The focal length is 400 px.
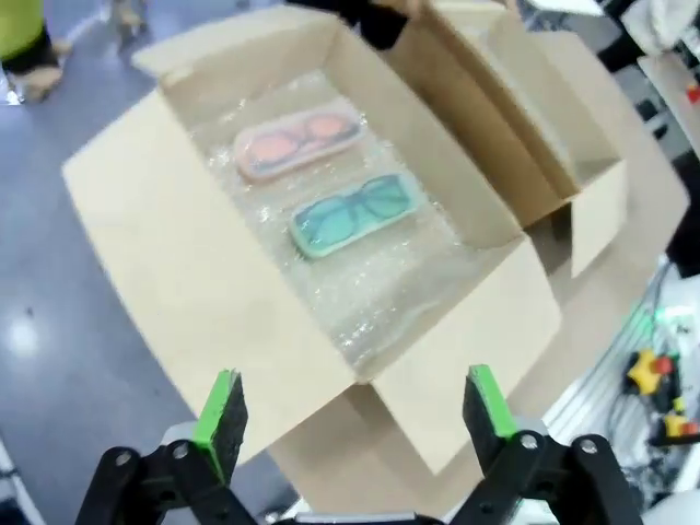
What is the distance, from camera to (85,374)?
1121mm

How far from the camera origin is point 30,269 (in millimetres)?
1139

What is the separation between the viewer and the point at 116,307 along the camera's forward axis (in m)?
1.216

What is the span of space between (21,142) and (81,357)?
980mm

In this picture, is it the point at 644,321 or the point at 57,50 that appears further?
the point at 57,50

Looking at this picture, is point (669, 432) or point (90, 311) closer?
point (669, 432)

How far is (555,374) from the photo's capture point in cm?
49.6

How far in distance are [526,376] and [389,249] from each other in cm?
25.2

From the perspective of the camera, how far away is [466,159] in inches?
17.37

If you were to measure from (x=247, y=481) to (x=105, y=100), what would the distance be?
1627 mm

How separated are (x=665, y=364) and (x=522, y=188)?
58.4 cm

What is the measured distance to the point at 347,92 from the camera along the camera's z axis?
0.518 m

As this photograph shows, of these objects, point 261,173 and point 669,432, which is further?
point 669,432

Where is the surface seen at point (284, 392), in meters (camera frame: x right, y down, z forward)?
(-0.052, 0.100, 0.307)

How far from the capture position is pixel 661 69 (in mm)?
1459

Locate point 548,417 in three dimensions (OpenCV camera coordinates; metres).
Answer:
(0.370, 0.277, 0.639)

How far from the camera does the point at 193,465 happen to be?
0.085 metres

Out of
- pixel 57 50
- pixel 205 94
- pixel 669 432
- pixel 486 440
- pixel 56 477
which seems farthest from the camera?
pixel 57 50

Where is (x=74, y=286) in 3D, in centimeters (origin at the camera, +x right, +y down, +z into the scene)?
(-98.6, 6.3, 118.6)

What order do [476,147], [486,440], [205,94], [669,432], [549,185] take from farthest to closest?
1. [669,432]
2. [476,147]
3. [549,185]
4. [205,94]
5. [486,440]

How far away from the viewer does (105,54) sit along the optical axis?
4.701ft

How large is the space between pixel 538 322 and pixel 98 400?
1.337 meters
